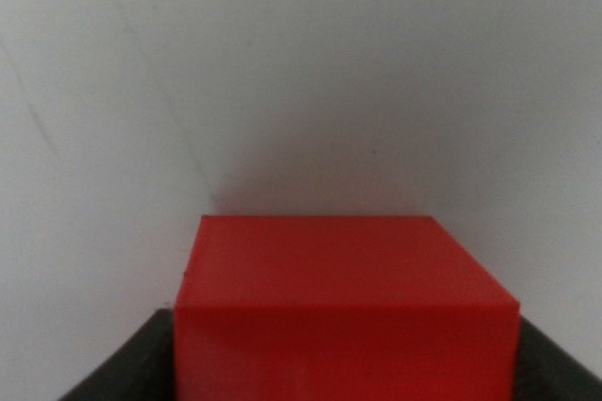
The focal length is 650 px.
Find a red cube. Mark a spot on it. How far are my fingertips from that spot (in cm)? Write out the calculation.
Where the fingertips would meet: pixel (331, 367), depth ≈ 11.9 cm
Red cube: pixel (348, 322), depth ≈ 9.6 cm
Forward = object depth − fingertip depth = 9.6 − 11.9 = -2.3 cm
Right of the fingertips ≈ 0.1 cm
Down from the fingertips ≈ -1.3 cm
Total distance = √(forward² + right² + down²) = √((-2.3)² + 0.1² + (-1.3)²) = 2.6 cm
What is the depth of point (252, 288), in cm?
10.1
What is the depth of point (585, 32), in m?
0.14
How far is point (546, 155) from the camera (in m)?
0.14
